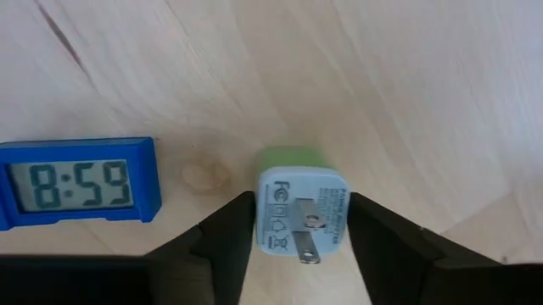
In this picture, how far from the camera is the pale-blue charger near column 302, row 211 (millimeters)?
It's 96 millimeters away.
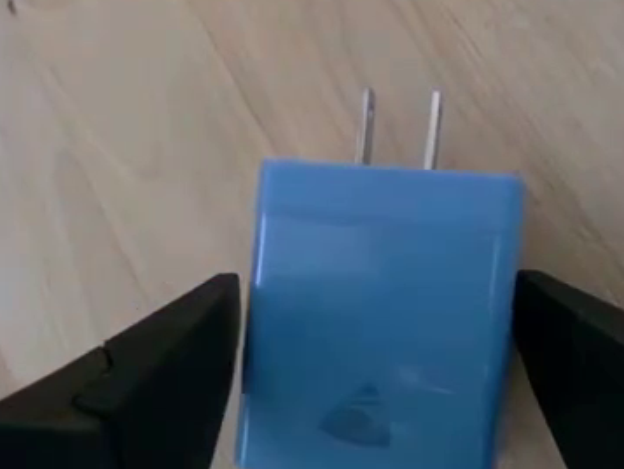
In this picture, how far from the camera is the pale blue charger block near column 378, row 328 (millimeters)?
It's 90 millimeters away.
